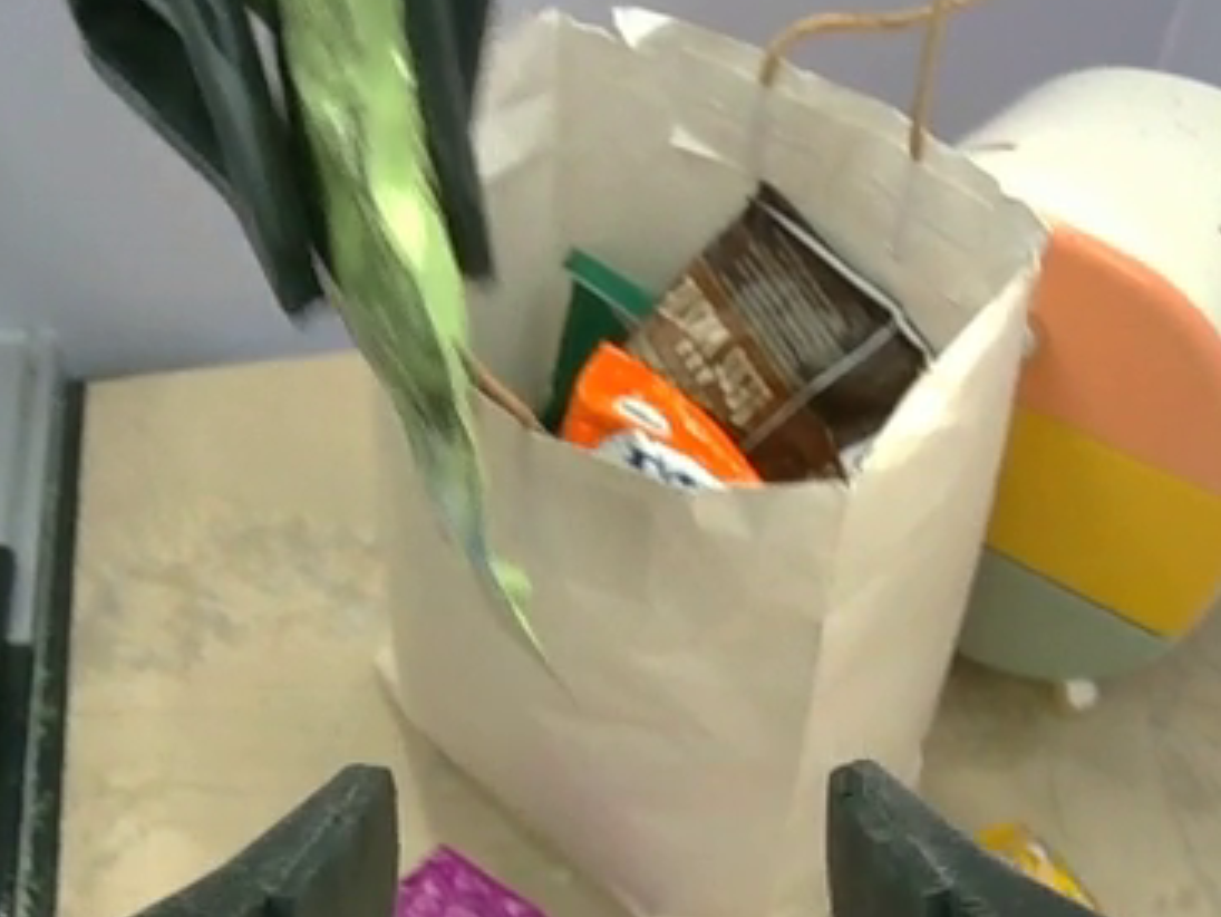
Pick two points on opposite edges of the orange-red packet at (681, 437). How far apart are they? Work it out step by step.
Real size ≈ 8.1 cm
Opposite edges: (577, 386), (757, 475)
Size in pixels = sqrt((757 - 577)^2 + (475 - 386)^2) = 201 px
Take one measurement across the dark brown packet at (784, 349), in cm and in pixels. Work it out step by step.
Real size ≈ 7.6 cm
Opposite edges: (720, 417), (854, 276)
Size in pixels = sqrt((854 - 720)^2 + (417 - 276)^2) = 195 px
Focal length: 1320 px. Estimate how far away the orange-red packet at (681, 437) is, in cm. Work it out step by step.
Distance = focal length * real size / size in pixels = 1320 * 8.1 / 201 = 53.2 cm
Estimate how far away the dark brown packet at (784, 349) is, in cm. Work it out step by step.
Distance = focal length * real size / size in pixels = 1320 * 7.6 / 195 = 51.4 cm
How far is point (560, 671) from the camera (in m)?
0.465
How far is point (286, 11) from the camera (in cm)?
15.4
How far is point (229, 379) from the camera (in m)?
0.833
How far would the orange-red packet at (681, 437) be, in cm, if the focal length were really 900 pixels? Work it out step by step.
Distance = focal length * real size / size in pixels = 900 * 8.1 / 201 = 36.3 cm
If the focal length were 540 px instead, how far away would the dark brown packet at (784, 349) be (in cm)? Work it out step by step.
Distance = focal length * real size / size in pixels = 540 * 7.6 / 195 = 21.0 cm
